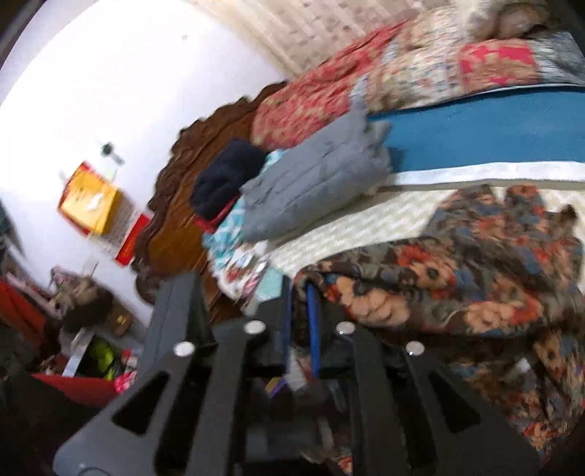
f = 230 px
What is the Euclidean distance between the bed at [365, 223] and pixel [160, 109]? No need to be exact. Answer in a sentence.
The distance separating the bed at [365, 223] and pixel [160, 109] is roughly 144 cm.
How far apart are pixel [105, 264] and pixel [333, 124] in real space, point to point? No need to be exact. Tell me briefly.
The Euclidean distance from pixel [105, 264] to pixel [333, 124] measures 150 cm.
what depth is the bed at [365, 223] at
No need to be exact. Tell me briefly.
The bed at [365, 223] is at a depth of 48 cm.
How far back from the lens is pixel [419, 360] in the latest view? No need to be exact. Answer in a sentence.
The estimated depth of pixel [419, 360] in the latest view from the camera is 6 cm.
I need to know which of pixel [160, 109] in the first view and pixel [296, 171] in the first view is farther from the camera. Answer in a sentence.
Of the pair pixel [160, 109] in the first view and pixel [296, 171] in the first view, the one farther out is pixel [160, 109] in the first view.
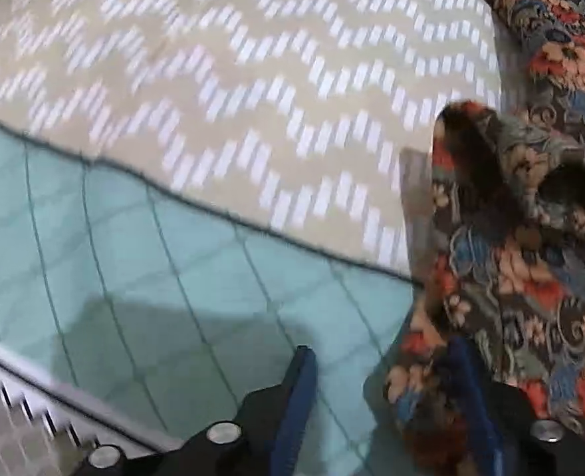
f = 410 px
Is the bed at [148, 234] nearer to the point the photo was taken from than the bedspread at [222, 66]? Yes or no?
yes
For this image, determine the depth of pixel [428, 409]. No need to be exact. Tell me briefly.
Pixel [428, 409] has a depth from the camera of 11 cm.
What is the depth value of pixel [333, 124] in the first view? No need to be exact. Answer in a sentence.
Relative to the camera, pixel [333, 124] in the first view sits at a depth of 52 cm.
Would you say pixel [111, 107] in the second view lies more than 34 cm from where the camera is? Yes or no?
no
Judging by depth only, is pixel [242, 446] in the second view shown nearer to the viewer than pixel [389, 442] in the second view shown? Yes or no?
yes
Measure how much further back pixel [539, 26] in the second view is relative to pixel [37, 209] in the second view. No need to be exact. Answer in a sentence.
Pixel [539, 26] in the second view is more remote from the camera than pixel [37, 209] in the second view by 3 cm.
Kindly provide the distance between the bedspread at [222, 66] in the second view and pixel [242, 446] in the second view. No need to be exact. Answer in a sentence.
The distance from the bedspread at [222, 66] in the second view to pixel [242, 446] in the second view is 16 cm.
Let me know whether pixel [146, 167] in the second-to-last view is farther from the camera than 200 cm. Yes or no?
no
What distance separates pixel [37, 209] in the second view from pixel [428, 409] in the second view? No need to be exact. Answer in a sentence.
Pixel [37, 209] in the second view and pixel [428, 409] in the second view sit about 16 cm from each other.
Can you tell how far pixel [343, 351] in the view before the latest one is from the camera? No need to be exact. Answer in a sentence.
Seen from the camera, pixel [343, 351] in the view before the latest one lies at a depth of 8 cm.
